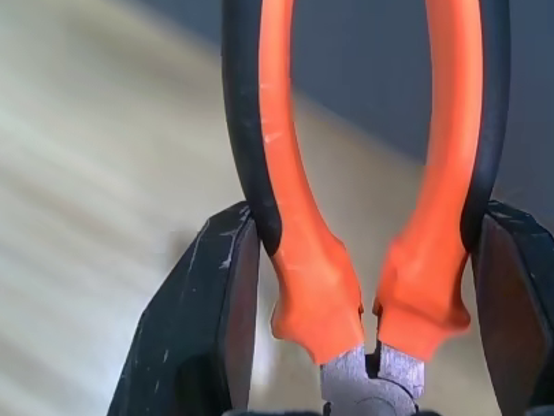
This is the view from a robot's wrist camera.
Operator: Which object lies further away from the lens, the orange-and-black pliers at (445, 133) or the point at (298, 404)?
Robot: the point at (298, 404)
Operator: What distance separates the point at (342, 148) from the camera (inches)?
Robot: roughly 12.0 in
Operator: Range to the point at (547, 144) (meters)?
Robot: roughly 0.244 m
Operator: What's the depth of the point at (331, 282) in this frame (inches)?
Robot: roughly 4.3 in
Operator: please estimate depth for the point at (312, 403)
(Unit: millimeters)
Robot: roughly 244 mm
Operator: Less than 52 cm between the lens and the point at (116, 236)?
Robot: yes
